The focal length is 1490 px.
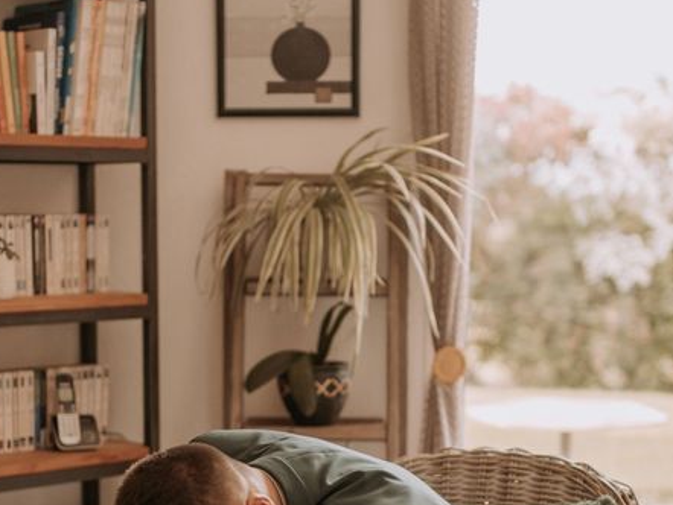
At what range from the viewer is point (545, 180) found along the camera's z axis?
19.2 feet

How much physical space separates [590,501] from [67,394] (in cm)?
159

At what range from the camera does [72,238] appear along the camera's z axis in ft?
12.5

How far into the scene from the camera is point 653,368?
600 centimetres

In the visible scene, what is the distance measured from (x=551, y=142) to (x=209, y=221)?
1993mm

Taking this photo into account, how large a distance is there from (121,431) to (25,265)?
669 millimetres

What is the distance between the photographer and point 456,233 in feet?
13.8

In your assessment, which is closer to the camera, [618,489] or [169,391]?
[618,489]

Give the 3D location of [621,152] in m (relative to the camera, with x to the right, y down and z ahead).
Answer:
(1.10, -0.38, 5.74)

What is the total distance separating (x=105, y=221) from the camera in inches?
153

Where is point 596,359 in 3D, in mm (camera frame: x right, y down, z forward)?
(1044, 432, 6010)

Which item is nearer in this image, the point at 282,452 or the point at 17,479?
the point at 282,452

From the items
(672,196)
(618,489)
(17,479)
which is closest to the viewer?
(618,489)

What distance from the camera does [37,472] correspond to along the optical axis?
11.8 ft

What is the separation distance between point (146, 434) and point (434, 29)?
1.38 m

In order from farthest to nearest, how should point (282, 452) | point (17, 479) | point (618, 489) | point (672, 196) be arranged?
point (672, 196) → point (17, 479) → point (618, 489) → point (282, 452)

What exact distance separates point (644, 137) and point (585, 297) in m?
0.71

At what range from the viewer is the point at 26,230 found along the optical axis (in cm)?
373

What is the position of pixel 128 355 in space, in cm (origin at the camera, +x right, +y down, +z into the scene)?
(-58, 29, 418)

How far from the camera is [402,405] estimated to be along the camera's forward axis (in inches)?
164

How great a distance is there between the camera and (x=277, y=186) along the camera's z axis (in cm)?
417

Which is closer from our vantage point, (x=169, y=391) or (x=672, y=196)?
(x=169, y=391)

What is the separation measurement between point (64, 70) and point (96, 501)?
1180 millimetres
